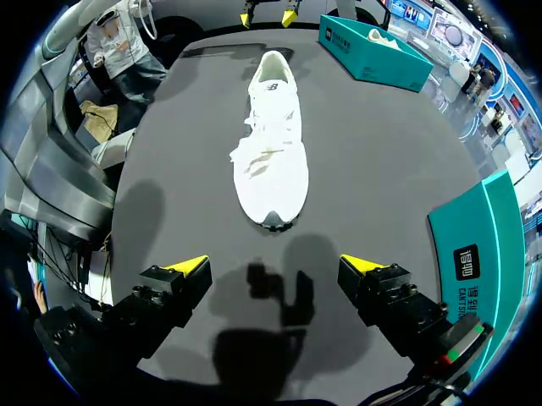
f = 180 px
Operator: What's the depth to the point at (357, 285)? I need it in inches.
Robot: 3.0 inches
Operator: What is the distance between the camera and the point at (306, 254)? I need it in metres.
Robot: 0.232 metres
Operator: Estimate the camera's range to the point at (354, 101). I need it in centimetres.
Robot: 36.1 centimetres
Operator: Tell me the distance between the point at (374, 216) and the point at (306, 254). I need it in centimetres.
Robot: 12.4 centimetres
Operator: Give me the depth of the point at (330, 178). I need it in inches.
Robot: 10.9 inches
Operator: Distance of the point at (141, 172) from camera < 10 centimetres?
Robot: no
